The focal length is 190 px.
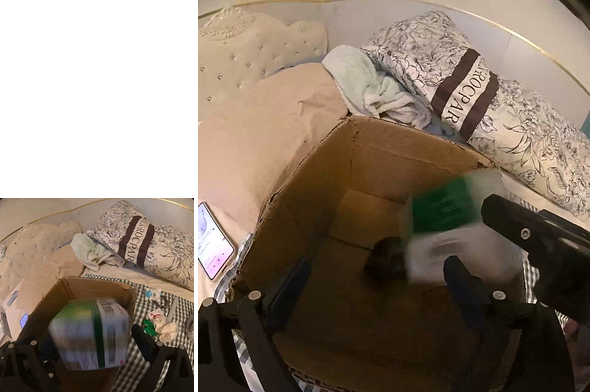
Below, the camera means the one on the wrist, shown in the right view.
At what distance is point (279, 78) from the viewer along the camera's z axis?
1.219 feet

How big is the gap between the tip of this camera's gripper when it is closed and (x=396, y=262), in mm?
117

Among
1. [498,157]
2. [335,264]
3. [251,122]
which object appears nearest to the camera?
[335,264]

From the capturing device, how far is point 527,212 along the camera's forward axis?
3.01 inches

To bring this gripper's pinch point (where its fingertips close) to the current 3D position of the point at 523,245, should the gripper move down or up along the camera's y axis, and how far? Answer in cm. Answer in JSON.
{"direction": "up", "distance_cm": 1.9}

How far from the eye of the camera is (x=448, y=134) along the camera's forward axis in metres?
0.584

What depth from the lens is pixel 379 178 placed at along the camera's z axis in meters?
0.303

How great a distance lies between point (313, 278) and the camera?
218 millimetres

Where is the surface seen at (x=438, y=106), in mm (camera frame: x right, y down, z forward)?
(115, -226, 425)

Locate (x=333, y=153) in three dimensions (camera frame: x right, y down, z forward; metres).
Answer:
(-0.072, -0.053, 0.213)

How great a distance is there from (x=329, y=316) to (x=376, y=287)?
0.078m

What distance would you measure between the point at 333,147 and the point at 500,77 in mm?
821

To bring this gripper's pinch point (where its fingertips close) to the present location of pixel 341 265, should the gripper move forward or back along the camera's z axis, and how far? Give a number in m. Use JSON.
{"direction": "forward", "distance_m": 0.114}

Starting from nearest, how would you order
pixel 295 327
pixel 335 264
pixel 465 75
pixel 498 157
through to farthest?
pixel 295 327, pixel 335 264, pixel 465 75, pixel 498 157

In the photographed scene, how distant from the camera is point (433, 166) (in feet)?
0.871

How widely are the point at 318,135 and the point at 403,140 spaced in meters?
0.202

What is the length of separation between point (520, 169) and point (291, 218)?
0.544m

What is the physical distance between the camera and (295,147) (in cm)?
28.7

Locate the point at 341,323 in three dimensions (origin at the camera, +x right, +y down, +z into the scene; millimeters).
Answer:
(-64, 163, 189)

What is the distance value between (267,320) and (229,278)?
0.238m

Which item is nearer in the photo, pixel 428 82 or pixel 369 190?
pixel 369 190

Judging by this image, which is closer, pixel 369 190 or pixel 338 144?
pixel 338 144

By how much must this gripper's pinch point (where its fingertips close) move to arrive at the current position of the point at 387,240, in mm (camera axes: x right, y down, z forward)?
(2, 22, 137)

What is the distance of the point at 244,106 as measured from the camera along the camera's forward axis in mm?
275

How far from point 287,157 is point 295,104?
17.2 centimetres

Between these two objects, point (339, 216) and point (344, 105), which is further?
point (344, 105)

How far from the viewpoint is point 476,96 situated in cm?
39.1
